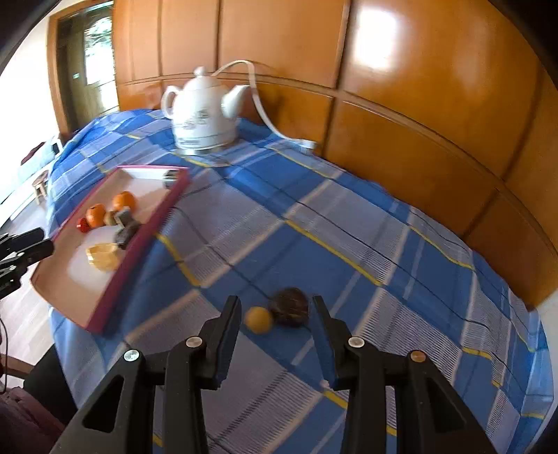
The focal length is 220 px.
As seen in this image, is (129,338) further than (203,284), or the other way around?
(203,284)

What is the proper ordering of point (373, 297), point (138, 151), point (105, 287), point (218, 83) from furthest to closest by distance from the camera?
point (138, 151), point (218, 83), point (373, 297), point (105, 287)

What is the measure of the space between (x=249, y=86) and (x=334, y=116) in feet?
0.62

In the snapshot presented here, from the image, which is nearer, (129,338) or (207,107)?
(129,338)

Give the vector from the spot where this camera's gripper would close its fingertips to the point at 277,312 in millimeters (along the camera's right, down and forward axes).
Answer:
(1, 31, 76)

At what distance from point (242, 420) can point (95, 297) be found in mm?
226

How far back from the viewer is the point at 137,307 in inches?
7.68

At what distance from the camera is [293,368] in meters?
0.19

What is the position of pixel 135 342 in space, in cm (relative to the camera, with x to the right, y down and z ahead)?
(-14.6, 10.3, 17.4)

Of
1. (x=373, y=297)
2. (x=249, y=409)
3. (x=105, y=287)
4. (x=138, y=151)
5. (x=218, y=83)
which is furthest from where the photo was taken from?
(x=138, y=151)

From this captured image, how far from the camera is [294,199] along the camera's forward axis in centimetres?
34.4

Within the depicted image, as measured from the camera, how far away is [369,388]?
0.05m

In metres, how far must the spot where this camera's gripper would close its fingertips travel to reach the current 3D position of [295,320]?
0.09

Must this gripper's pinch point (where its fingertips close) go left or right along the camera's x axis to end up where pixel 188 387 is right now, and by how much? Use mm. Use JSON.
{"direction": "left", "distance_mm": 28}

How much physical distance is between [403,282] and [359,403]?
0.869 ft

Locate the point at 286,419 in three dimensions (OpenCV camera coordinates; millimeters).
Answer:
(11, 164, 152)

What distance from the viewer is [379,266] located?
0.28 m

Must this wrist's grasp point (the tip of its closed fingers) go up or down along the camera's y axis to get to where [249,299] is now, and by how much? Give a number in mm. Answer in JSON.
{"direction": "down", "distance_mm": 25}

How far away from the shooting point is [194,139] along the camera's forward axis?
39.1cm

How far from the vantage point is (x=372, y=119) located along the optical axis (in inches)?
13.38

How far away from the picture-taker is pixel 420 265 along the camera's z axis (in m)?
0.28

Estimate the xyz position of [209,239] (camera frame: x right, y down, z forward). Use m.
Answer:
(-0.087, -0.006, 0.277)

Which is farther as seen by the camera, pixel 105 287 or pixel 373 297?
pixel 373 297

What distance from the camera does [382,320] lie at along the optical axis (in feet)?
0.73

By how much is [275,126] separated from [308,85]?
14.6 centimetres

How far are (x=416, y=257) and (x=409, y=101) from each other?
0.28 meters

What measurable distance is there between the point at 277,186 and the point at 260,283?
183mm
